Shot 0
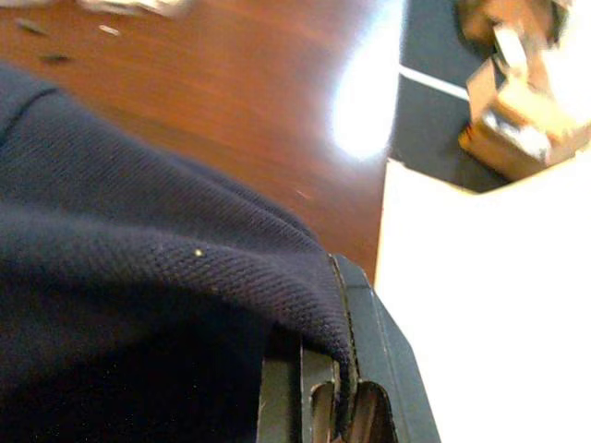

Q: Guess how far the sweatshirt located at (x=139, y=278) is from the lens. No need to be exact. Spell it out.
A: Sixty-two millimetres.
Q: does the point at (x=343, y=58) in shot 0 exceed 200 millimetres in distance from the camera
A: Yes.
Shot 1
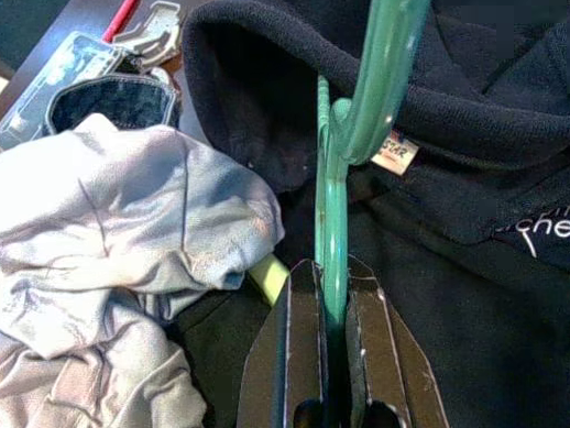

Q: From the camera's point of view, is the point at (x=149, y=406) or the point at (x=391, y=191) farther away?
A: The point at (x=391, y=191).
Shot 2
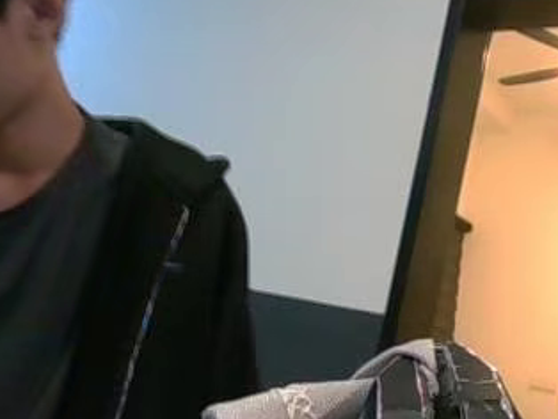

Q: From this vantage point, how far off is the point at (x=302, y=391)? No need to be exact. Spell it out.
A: One hundred fourteen millimetres.
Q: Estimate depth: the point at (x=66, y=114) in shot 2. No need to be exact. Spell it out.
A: Seven hundred thirteen millimetres.
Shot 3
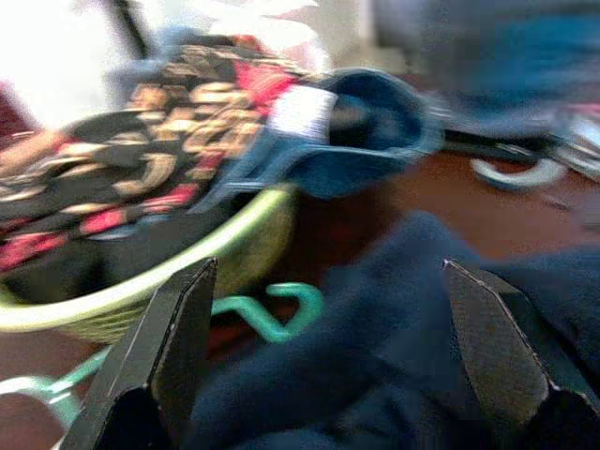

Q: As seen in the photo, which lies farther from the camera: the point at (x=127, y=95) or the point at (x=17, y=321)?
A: The point at (x=127, y=95).
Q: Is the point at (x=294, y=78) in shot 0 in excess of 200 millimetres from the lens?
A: Yes.
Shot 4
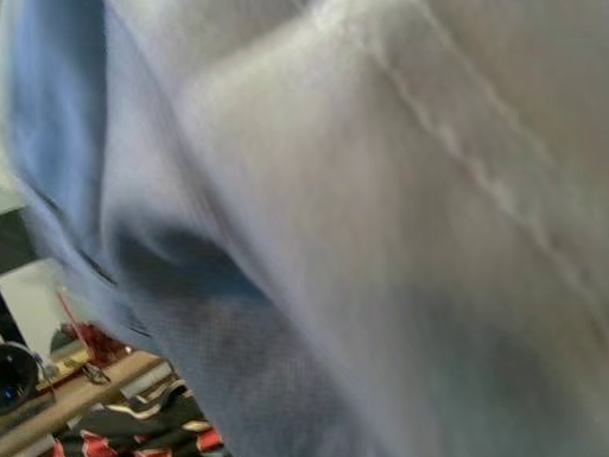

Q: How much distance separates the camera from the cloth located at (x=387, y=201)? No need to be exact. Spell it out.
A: Eighty-two millimetres.
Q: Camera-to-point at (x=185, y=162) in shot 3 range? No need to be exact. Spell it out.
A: Two hundred fifty-eight millimetres.
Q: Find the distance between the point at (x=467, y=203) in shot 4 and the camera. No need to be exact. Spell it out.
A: Eighty-six millimetres.
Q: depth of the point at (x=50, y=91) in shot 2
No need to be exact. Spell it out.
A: Six hundred ninety-four millimetres.
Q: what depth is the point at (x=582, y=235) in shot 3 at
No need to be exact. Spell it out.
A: Two hundred forty-two millimetres.
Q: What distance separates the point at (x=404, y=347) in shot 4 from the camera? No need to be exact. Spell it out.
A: Eighty-three millimetres.
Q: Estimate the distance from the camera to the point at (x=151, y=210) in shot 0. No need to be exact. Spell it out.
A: Seventy-eight millimetres.
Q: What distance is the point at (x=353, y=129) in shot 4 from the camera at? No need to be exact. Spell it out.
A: Eighty-one millimetres.
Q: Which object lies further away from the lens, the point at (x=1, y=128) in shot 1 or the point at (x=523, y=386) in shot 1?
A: The point at (x=1, y=128) in shot 1.
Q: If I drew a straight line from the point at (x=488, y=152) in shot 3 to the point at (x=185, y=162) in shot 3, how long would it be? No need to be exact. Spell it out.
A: Two hundred fifty-five millimetres.
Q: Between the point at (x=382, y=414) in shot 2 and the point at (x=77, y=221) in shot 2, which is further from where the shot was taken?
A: The point at (x=77, y=221) in shot 2.
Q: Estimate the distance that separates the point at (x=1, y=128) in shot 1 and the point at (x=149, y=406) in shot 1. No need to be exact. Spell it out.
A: Four hundred twenty-seven millimetres.
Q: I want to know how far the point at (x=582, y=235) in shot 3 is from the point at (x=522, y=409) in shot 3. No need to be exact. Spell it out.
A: Two hundred twenty-one millimetres.
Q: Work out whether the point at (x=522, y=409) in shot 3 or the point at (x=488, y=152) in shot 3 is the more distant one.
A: The point at (x=488, y=152) in shot 3.
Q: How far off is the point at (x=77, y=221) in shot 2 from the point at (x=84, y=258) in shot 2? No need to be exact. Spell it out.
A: Thirty-six millimetres.
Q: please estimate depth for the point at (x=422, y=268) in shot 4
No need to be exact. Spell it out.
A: Eighty-two millimetres.
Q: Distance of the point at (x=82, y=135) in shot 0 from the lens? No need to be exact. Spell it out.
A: Eighty-one millimetres.
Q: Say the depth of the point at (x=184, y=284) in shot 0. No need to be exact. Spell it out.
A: Sixty-two millimetres.
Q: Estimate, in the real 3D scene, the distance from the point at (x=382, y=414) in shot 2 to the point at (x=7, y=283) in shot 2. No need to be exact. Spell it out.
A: Six hundred fifty-eight millimetres.
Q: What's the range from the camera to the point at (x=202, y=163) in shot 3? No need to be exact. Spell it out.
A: Two hundred fifty-three millimetres.
